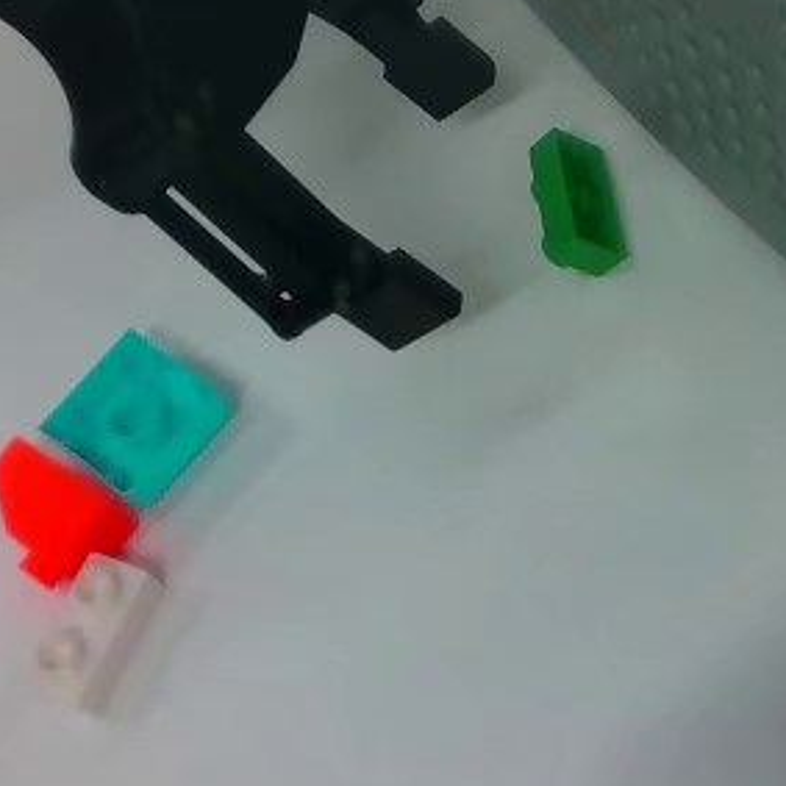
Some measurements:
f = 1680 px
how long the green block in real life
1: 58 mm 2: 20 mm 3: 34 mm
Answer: 3
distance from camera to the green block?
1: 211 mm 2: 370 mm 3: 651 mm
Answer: 2
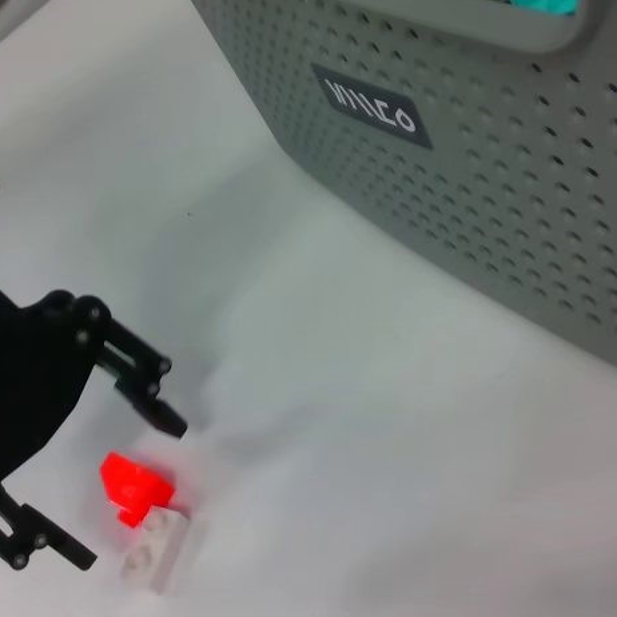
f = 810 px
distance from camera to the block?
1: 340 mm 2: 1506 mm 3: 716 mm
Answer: 1
